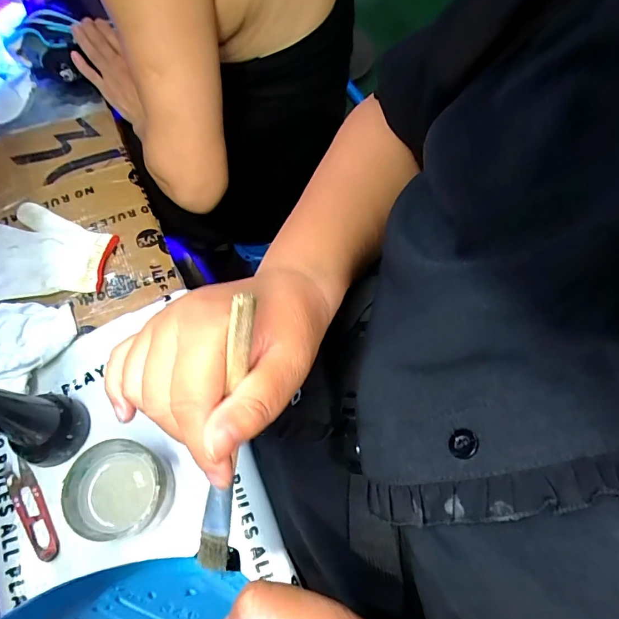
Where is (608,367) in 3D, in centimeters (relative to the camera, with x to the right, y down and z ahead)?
(11.5, 2.3, 16.7)

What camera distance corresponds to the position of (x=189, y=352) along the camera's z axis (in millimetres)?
182

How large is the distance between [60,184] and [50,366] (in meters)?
0.273

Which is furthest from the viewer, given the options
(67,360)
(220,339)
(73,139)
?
(73,139)

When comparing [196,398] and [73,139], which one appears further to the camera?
[73,139]

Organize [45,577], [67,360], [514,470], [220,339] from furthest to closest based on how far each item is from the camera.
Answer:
[67,360] → [45,577] → [220,339] → [514,470]

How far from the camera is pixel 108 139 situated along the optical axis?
0.627m

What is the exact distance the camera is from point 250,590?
176 millimetres

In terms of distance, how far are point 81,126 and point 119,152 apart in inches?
3.25

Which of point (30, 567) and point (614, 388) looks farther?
point (30, 567)

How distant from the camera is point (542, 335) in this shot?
0.159 meters

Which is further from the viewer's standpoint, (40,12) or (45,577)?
(40,12)

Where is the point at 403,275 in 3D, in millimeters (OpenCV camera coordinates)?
(44, -16, 202)

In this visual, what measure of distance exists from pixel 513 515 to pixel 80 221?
0.576 m

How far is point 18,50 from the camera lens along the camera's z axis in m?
0.656

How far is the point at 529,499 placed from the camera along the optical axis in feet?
0.502

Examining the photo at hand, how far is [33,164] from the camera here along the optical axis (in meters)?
0.596

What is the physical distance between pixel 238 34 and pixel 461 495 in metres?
0.545

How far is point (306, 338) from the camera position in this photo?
212 mm

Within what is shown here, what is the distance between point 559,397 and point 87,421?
0.414 metres

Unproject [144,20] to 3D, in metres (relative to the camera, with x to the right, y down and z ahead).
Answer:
(-0.164, -0.285, 0.430)

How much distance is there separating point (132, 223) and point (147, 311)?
13.9 cm

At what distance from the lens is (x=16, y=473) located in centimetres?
39.9
